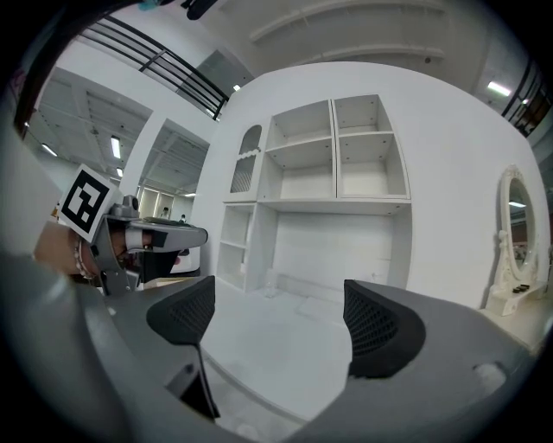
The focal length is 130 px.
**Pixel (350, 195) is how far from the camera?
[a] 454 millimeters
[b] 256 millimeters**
a

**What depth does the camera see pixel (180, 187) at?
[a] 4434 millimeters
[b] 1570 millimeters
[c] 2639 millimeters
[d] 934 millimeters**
a

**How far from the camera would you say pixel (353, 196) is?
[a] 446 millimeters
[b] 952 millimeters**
a

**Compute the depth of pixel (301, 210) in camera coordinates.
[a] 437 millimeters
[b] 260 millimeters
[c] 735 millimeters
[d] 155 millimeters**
c

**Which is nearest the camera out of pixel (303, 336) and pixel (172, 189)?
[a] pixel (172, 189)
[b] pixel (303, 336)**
b

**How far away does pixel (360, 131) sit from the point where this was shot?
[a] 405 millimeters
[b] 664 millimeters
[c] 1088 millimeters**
b

